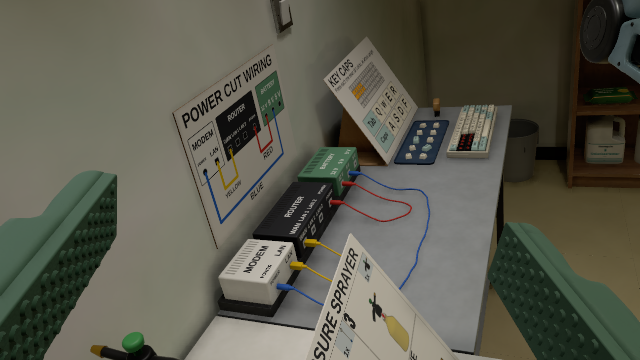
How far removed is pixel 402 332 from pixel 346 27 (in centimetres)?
123.1

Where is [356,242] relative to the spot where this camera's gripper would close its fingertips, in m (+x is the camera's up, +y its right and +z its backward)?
(-0.076, 0.054, -0.596)

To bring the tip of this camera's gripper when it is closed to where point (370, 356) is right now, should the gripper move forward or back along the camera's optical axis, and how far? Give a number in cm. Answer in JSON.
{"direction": "forward", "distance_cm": 49.4}

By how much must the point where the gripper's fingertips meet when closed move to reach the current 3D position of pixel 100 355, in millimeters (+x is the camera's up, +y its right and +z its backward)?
(-209, -277, -511)

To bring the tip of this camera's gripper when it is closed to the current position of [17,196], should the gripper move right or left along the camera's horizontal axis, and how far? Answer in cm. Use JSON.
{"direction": "left", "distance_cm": 38.0}

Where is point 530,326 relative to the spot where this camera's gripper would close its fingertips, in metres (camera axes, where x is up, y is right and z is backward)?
(-0.023, 0.056, 0.018)

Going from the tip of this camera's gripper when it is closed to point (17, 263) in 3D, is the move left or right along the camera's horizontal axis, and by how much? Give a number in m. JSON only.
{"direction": "left", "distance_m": 0.055}

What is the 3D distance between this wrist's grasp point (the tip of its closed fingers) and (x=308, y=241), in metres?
0.982

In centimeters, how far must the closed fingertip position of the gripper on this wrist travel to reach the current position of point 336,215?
114.8

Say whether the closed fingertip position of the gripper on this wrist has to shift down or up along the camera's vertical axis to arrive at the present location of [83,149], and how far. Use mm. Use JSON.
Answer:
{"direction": "up", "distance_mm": 58}

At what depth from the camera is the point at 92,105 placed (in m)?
0.764

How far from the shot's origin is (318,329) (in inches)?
23.42

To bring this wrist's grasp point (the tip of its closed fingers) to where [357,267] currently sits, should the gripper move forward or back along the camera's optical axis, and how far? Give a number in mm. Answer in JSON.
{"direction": "forward", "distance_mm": 567}

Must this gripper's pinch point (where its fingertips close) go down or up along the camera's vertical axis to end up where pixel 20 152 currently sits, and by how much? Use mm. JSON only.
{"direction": "up", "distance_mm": 49}

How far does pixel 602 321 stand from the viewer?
112mm

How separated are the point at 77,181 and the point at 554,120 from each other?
296.6 cm

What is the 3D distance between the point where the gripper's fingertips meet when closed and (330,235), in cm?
107.9

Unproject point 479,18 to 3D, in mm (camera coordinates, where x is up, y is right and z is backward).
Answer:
(821, 811, -2652)

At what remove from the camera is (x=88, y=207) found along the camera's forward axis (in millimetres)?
123

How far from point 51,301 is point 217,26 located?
39.85 inches
